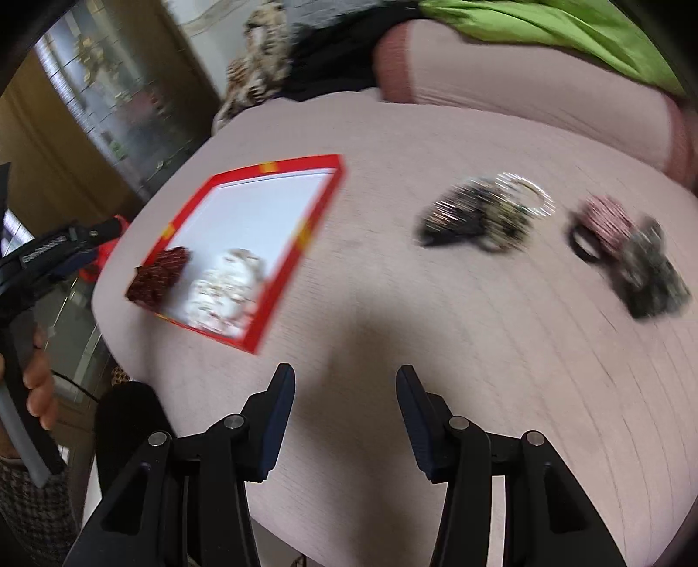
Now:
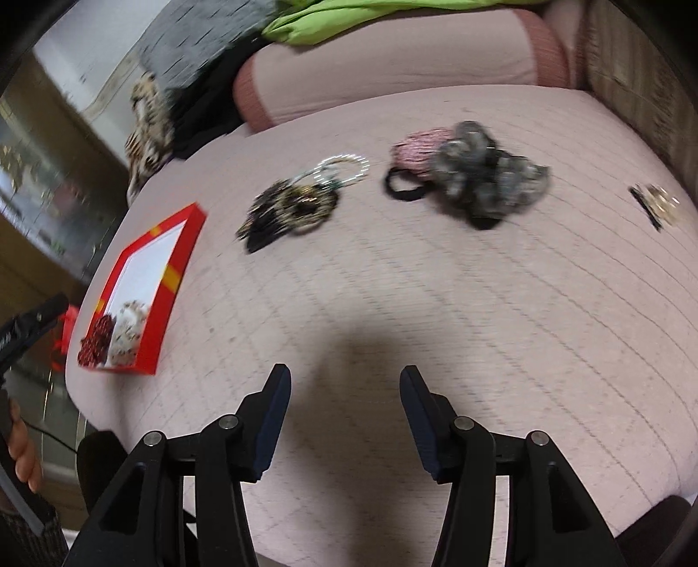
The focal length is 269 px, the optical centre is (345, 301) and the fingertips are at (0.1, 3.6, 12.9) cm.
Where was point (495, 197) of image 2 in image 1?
[664, 305]
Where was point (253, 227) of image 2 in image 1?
[450, 223]
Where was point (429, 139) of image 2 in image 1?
[614, 212]
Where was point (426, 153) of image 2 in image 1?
[615, 228]
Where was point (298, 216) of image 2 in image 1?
[505, 236]
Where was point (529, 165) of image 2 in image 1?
[680, 281]
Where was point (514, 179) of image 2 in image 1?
[673, 292]
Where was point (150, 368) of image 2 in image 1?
[253, 346]
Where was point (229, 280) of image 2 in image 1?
[396, 271]
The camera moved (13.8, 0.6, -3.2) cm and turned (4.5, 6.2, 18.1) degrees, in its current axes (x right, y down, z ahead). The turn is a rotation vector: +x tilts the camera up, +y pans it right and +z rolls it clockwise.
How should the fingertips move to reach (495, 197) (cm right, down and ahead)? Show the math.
Match in image 1: (664, 305)
Lens distortion: too large to triangulate
Depth ≈ 16.4 cm
Right of the camera ≈ 11.0 cm
Down from the camera ≈ -7.7 cm
From the fingertips = (right, down, depth) − fingertips = (11.0, -7.7, 16.4) − (0.1, 3.6, 12.9) = (10.9, -11.3, 3.5) cm
Between the fingers? no
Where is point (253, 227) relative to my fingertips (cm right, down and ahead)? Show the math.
Match in image 1: (450, 223)
Lens distortion: too large to triangulate
Depth ≈ 25.6 cm
Right of the camera ≈ -9.3 cm
Down from the camera ≈ -7.6 cm
From the fingertips = (right, down, depth) − fingertips = (-9.3, -7.6, 25.6) − (0.1, 3.6, 12.9) = (-9.4, -11.2, 12.7) cm
Between the fingers? no
